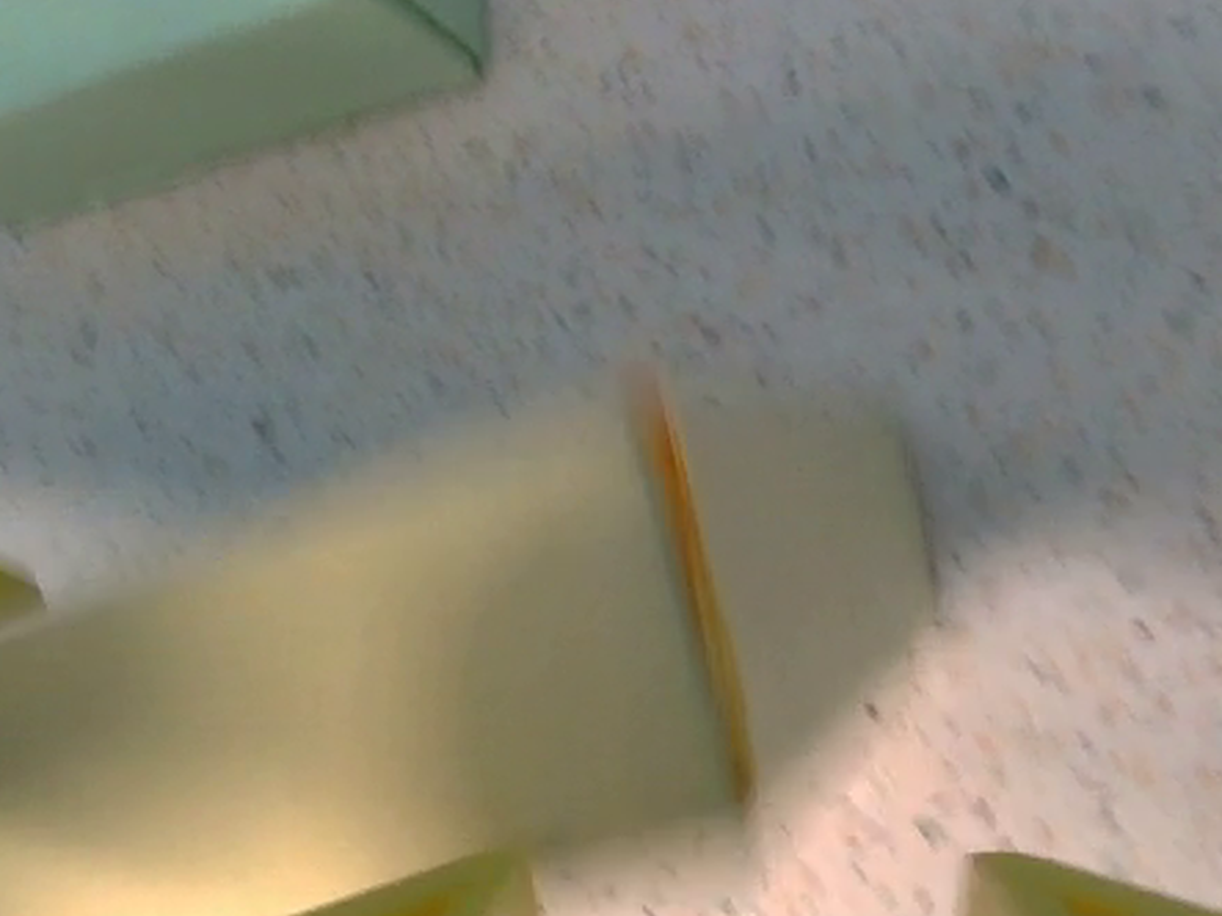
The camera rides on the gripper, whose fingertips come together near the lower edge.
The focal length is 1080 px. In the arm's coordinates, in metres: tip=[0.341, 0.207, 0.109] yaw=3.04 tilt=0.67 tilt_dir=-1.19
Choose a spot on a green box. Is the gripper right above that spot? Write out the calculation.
Green box: at (97, 12)
Going straight down, the gripper lands at: (947, 774)
Offset right in the picture ≈ -0.158 m
Offset up in the picture ≈ 0.150 m
Picture right, in the arm's axes = (cos(yaw), sin(yaw)) = (cos(3.04), sin(3.04)) = (-0.995, 0.101)
Picture up, in the arm's axes = (-sin(yaw), cos(yaw)) = (-0.101, -0.995)
Move = offset right * picture right + offset up * picture up = -0.158 * (-0.995, 0.101) + 0.150 * (-0.101, -0.995) = (0.142, -0.165) m
New position = tip + move = (0.341, 0.207) + (0.142, -0.165) = (0.483, 0.042) m
Length of the move = sqrt(0.142^2 + (-0.165)^2) = 0.218 m
Lined up (within 0.02 m)? 0.218 >= 0.02, so no
